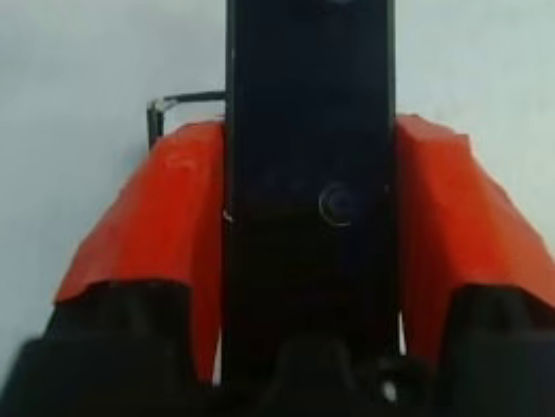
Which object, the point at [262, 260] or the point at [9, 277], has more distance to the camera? point at [9, 277]
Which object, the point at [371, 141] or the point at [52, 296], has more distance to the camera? point at [52, 296]
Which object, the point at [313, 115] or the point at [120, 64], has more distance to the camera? point at [120, 64]
